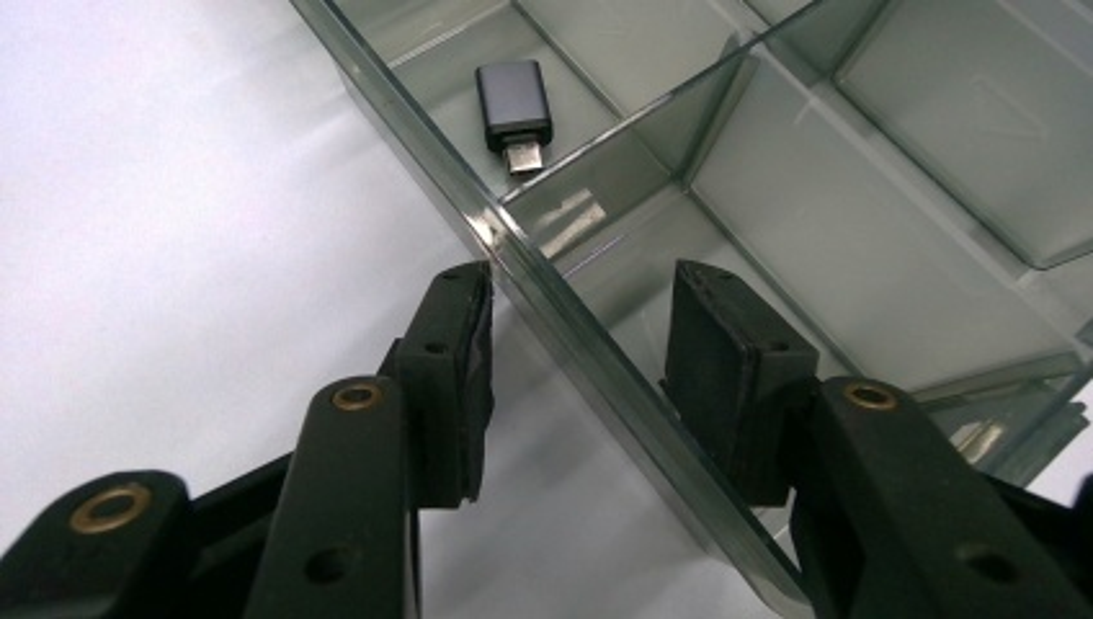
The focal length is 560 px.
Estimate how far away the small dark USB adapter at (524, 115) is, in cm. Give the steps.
Real size ≈ 1.3 cm
Edge pixels: (485, 122), (546, 112)
Size in pixels = √((546 − 485)² + (122 − 112)²) = 62 px
Distance from the camera = focal length × real size ÷ size in pixels = 560 × 1.3 ÷ 62 = 11.7 cm
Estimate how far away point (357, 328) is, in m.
0.111
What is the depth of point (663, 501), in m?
0.102
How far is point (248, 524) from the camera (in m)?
0.049
